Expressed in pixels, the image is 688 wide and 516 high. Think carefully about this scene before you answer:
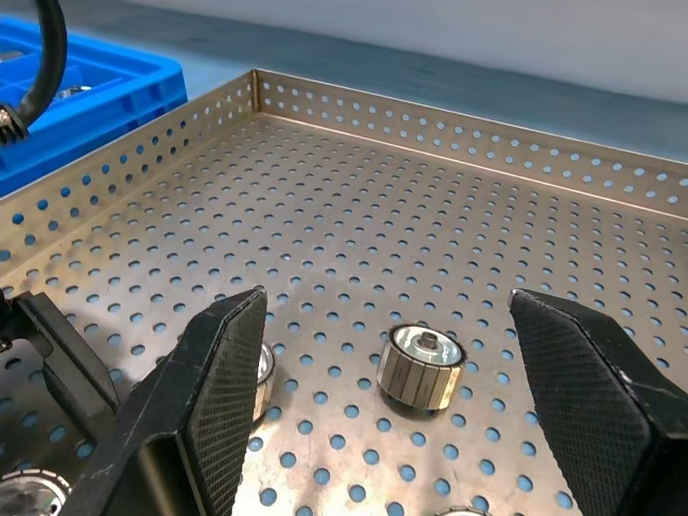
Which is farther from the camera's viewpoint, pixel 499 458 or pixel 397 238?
pixel 397 238

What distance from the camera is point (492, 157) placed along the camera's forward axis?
0.347 metres

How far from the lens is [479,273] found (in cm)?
25.4

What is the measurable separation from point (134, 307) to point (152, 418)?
0.610ft

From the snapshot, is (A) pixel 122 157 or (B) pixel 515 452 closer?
(B) pixel 515 452

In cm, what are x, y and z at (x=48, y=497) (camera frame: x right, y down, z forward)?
(-9.8, 8.2, 14.4)

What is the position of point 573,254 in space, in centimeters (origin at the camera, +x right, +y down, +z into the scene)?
(15.2, -0.2, 27.0)

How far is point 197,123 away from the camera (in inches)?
13.77

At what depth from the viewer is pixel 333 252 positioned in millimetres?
264

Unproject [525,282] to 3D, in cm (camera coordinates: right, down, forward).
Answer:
(11.2, 1.5, 25.1)

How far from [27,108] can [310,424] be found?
0.503 ft

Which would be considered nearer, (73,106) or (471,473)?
(471,473)

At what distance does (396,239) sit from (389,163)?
98mm

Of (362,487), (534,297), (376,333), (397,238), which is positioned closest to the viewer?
(534,297)

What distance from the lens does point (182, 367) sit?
6.7 cm

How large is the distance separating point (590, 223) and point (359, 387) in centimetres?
21.4

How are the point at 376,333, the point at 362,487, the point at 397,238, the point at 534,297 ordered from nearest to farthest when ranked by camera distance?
the point at 534,297
the point at 362,487
the point at 376,333
the point at 397,238

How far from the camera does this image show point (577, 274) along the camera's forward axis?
0.844 feet

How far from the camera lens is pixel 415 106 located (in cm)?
35.9

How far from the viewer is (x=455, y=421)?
0.617ft

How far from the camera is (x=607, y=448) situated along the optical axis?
0.065 meters

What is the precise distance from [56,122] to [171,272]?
4.83 inches

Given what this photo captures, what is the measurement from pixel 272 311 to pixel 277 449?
0.075m
